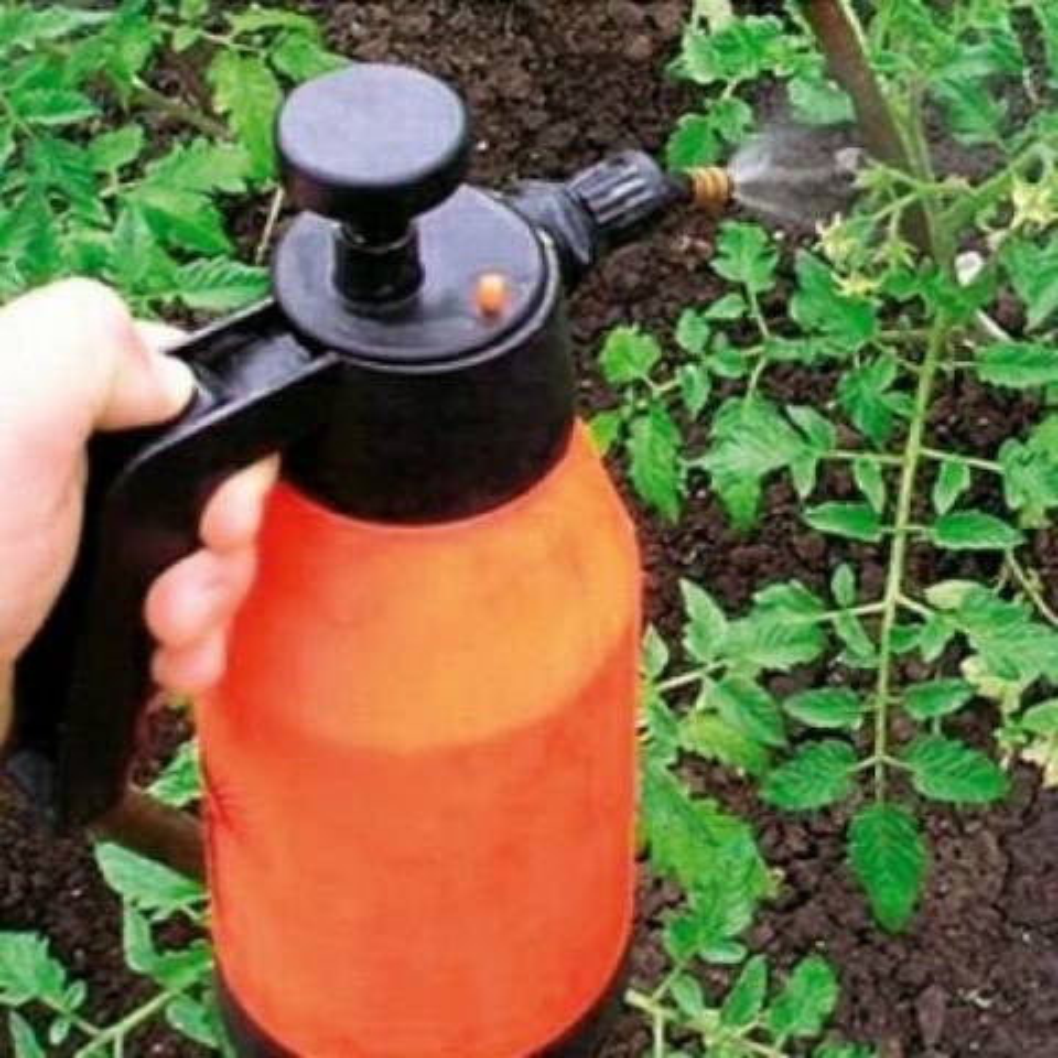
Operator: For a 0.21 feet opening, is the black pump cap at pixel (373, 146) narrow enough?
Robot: Yes
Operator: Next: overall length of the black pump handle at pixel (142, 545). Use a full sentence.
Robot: From one end to the other, the black pump handle at pixel (142, 545) is roughly 0.5 feet.
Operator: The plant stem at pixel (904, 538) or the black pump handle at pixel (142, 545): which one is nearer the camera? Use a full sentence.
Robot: Of the plant stem at pixel (904, 538) and the black pump handle at pixel (142, 545), the shallower in depth is the black pump handle.
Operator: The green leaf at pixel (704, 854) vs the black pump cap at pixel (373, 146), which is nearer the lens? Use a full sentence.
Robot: Of the green leaf at pixel (704, 854) and the black pump cap at pixel (373, 146), the lower depth value goes to the black pump cap.
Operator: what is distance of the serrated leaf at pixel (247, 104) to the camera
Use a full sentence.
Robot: The serrated leaf at pixel (247, 104) has a depth from the camera of 5.5 feet.
